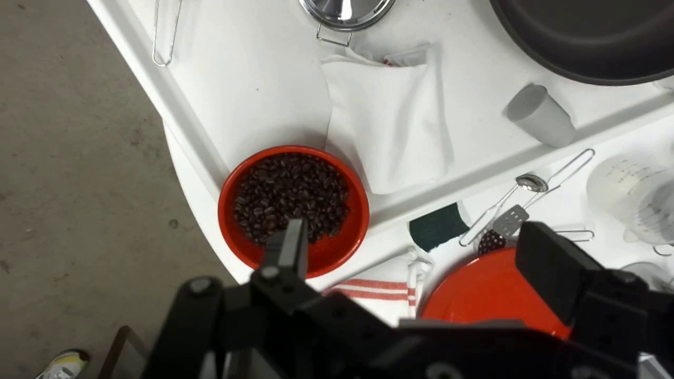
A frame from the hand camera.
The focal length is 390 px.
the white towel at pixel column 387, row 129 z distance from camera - 44.7 cm
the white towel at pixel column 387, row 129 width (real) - 13.2 cm
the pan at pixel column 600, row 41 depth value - 40.8 cm
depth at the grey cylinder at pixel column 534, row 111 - 40.0 cm
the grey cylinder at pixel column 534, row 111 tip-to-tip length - 7.8 cm
